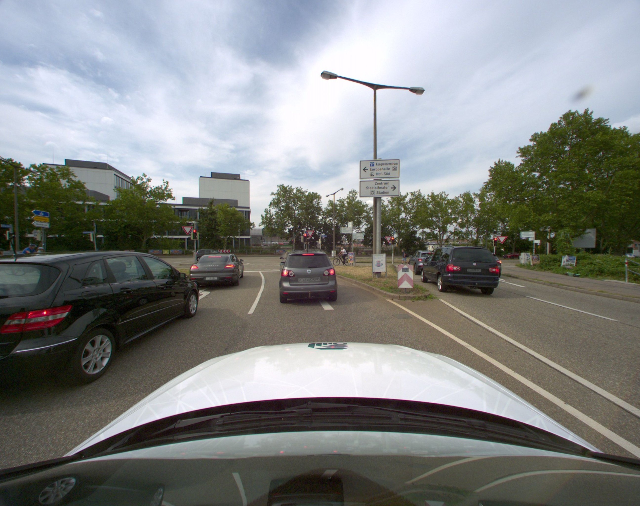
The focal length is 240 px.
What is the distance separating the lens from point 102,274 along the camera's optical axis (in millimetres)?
3366

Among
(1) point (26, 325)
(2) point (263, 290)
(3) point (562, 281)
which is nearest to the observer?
(1) point (26, 325)

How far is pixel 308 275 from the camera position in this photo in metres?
6.78

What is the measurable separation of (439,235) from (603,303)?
57.3 metres

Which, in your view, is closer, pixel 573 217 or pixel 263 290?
pixel 263 290

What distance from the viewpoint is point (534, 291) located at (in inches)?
373

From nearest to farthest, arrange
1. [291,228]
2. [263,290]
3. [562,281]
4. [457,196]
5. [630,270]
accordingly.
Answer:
[263,290] < [562,281] < [630,270] < [291,228] < [457,196]

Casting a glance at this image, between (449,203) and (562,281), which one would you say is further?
(449,203)

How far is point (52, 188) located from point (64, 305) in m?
44.0

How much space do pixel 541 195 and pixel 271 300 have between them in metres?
41.7

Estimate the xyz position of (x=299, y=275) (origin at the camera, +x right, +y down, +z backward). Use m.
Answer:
(-0.70, 0.66, -6.74)

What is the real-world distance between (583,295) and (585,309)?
3772 mm

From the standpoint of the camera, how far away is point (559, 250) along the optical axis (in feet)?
56.2

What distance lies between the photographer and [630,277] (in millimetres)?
13461

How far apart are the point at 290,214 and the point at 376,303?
38.1 meters

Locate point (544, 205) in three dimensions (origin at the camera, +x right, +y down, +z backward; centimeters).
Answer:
(3156, -651, -3438)

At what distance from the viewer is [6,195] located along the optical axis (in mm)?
31399

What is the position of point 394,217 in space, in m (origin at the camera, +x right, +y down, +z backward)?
(14.85, -7.02, -50.58)

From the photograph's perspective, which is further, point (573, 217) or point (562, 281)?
point (573, 217)

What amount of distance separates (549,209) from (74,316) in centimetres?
4896

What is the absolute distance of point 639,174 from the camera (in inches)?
1137

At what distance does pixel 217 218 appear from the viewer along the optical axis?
43506 millimetres

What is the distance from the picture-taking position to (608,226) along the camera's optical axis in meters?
37.2
